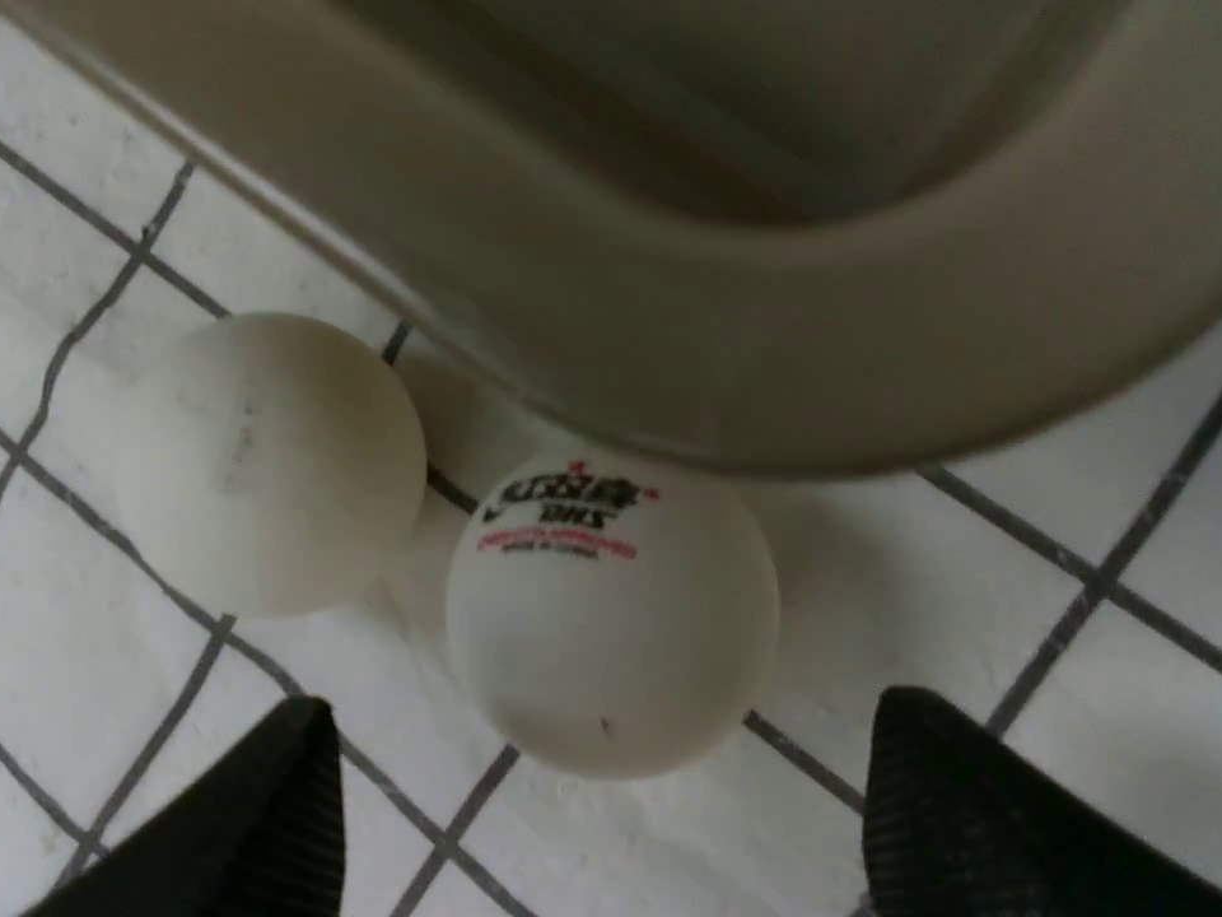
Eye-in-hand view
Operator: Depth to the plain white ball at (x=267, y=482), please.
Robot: 14.1 cm
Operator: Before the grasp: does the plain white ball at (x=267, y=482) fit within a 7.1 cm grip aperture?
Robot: Yes
